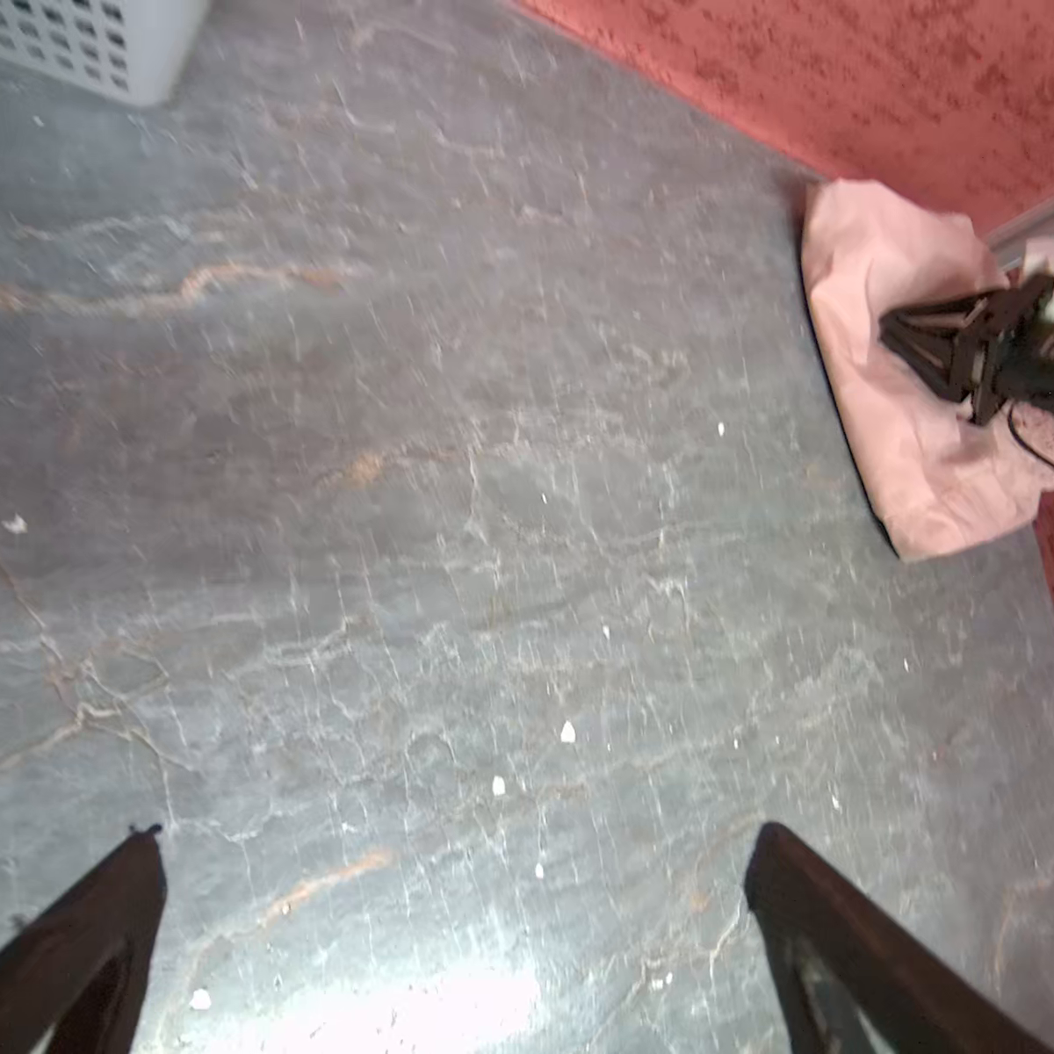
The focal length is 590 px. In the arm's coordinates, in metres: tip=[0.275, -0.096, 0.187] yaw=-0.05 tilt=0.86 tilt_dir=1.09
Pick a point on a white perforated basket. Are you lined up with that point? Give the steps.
White perforated basket: pixel (115, 46)
Spot straight below the gripper: (265, 773)
Offset right in the image ~ -0.090 m
Offset up in the image ~ 0.273 m
Image right, in the arm's axes = (cos(yaw), sin(yaw)) = (cos(-0.05), sin(-0.05)) = (0.999, -0.050)
Image up, in the arm's axes = (-sin(yaw), cos(yaw)) = (0.050, 0.999)
Move = offset right * image right + offset up * image up = -0.090 * (0.999, -0.050) + 0.273 * (0.050, 0.999) = (-0.076, 0.277) m
New position = tip + move = (0.275, -0.096) + (-0.076, 0.277) = (0.199, 0.181) m
Length of the move = sqrt((-0.076)**2 + 0.277**2) = 0.287 m
Lined up (within 0.02 m)? 0.287 >= 0.02, so no
